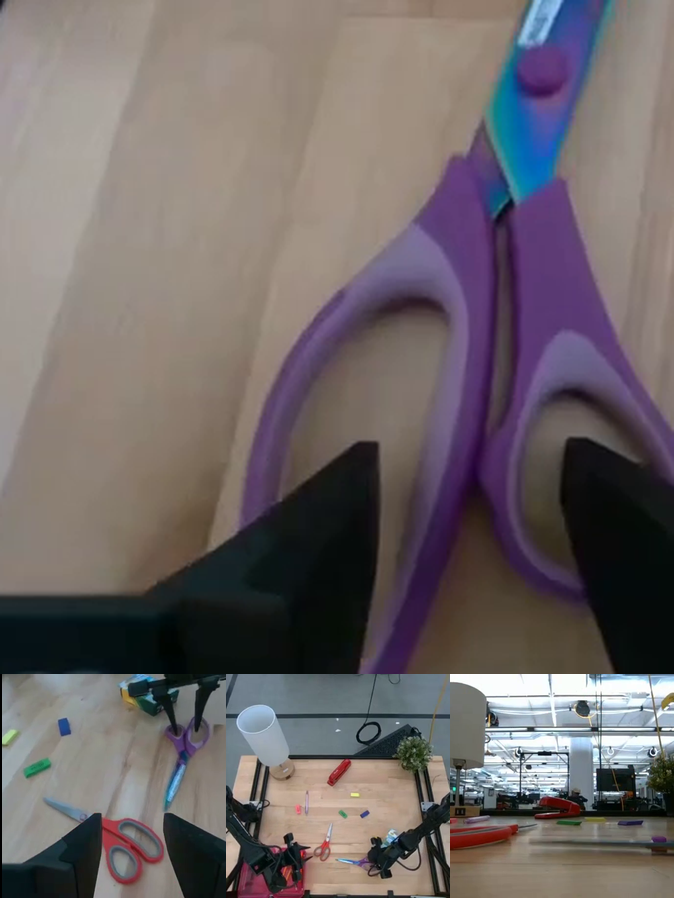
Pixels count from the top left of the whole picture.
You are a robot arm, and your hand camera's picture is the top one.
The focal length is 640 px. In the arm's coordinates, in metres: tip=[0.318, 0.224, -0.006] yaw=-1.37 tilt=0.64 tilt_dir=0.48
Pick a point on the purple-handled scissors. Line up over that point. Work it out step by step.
Purple-handled scissors: pixel (477, 372)
Going straight down, the gripper lands at: (470, 463)
Offset right in the picture: about 0.002 m
Offset up in the picture: about 0.015 m
Picture right, in the arm's axes = (cos(yaw), sin(yaw)) = (cos(-1.37), sin(-1.37)) = (0.199, -0.980)
Picture up, in the arm's axes = (-sin(yaw), cos(yaw)) = (0.980, 0.199)
Move = offset right * picture right + offset up * picture up = 0.002 * (0.199, -0.980) + 0.015 * (0.980, 0.199) = (0.015, 0.001) m
Goal = tip + move = (0.318, 0.224) + (0.015, 0.001) = (0.333, 0.225) m
Length of the move = sqrt(0.015^2 + 0.001^2) = 0.015 m
Lined up already (within 0.02 m)? 0.015 < 0.02, so yes
